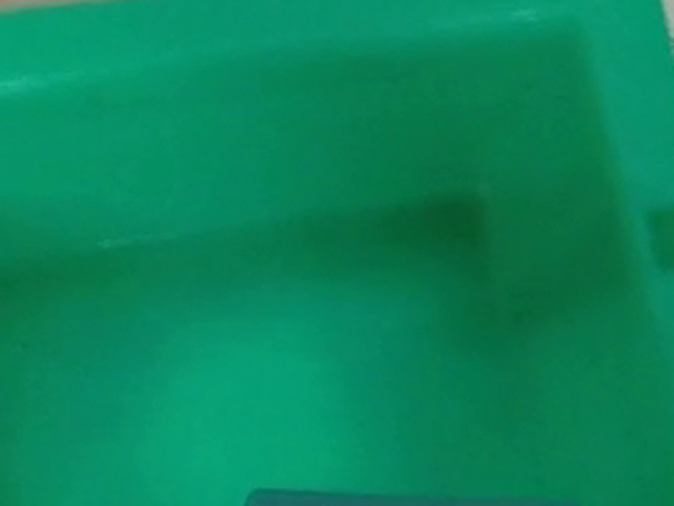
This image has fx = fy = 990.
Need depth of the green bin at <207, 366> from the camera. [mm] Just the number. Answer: 173
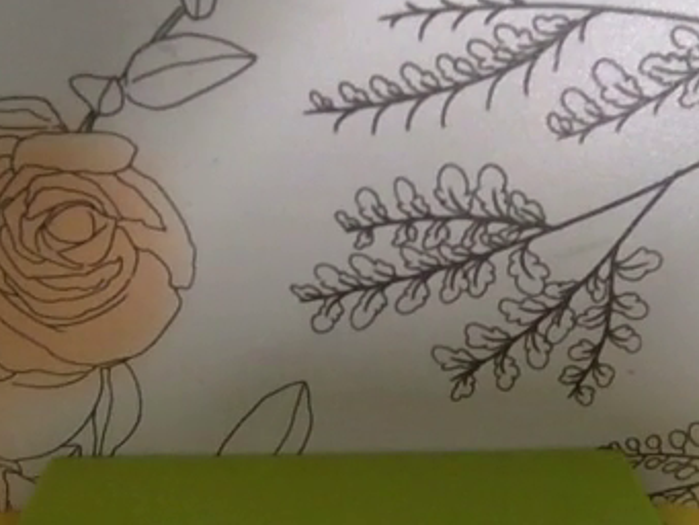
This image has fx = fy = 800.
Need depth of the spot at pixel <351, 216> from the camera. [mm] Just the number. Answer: 77
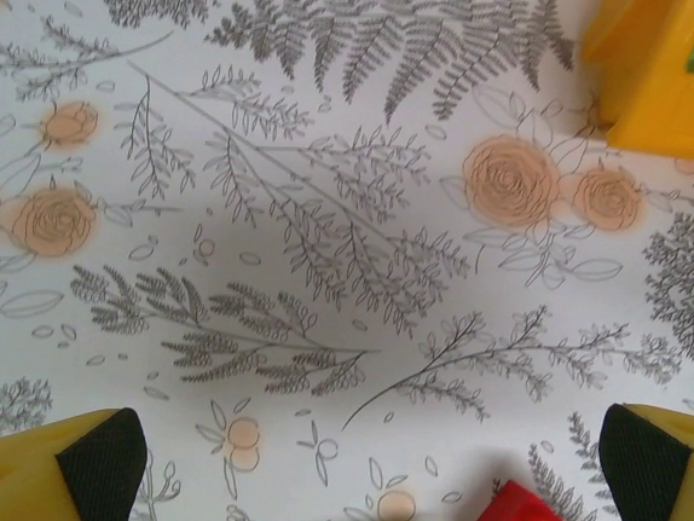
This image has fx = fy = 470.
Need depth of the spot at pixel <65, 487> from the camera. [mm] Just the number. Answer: 73
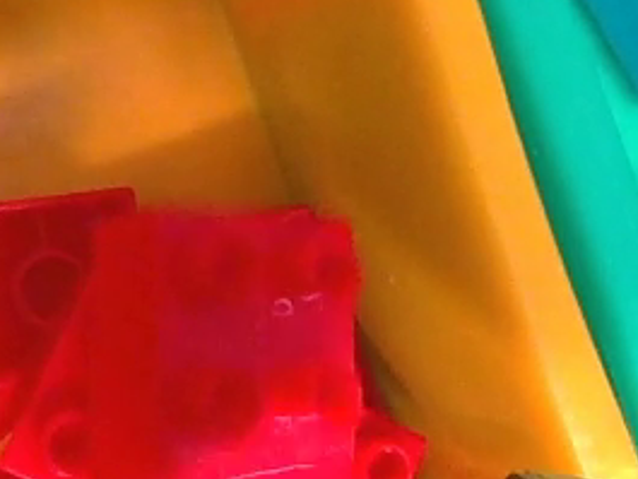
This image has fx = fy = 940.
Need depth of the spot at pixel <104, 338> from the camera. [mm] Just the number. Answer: 140
